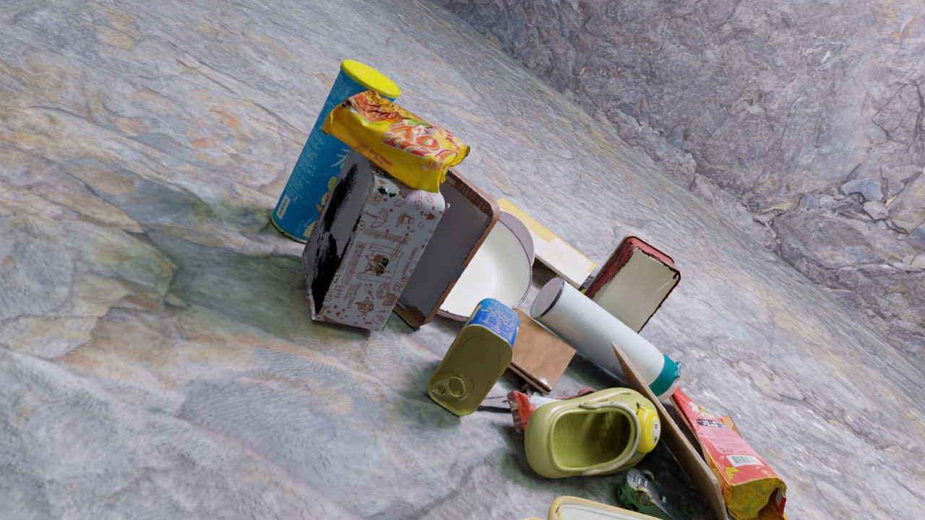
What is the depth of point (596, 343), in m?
0.861
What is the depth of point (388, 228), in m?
0.653
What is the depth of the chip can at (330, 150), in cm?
77.1
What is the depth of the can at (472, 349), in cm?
69.2
